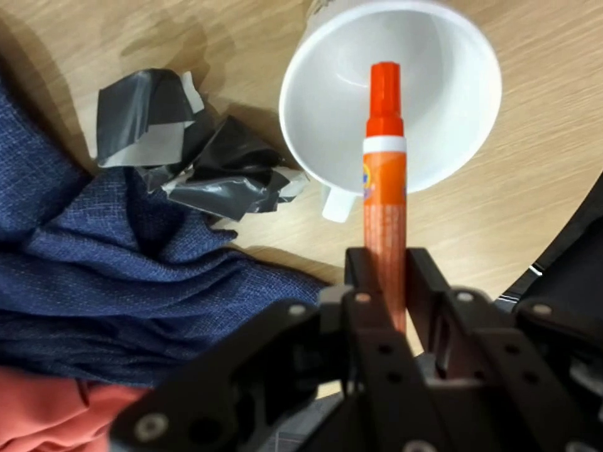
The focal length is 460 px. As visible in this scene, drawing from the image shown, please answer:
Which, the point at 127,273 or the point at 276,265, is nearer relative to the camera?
the point at 127,273

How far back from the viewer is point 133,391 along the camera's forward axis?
1.312 feet

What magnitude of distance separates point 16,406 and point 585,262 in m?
0.813

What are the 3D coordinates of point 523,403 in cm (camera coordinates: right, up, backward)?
(3.9, -3.1, -8.0)

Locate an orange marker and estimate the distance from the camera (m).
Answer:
(385,182), 0.162 m

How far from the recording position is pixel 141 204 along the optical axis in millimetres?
346

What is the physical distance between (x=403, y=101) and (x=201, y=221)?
16.1 cm

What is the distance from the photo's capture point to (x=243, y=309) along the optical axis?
409 mm

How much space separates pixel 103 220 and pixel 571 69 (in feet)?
1.030

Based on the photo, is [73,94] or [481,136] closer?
[481,136]

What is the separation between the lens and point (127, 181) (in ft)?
1.037

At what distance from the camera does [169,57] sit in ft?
0.899

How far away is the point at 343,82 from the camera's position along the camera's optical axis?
10.71 inches

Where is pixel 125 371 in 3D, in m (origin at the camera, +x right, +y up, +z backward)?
(-0.151, -0.126, -0.397)

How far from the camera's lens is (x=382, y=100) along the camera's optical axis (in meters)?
0.167

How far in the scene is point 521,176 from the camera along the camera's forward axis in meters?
0.335

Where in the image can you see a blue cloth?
(116, 314)

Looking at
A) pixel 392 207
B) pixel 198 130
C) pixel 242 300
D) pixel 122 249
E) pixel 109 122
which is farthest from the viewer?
pixel 242 300

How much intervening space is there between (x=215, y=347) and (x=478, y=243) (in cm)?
32.6

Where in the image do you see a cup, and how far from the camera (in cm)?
(461, 125), 21.9 cm
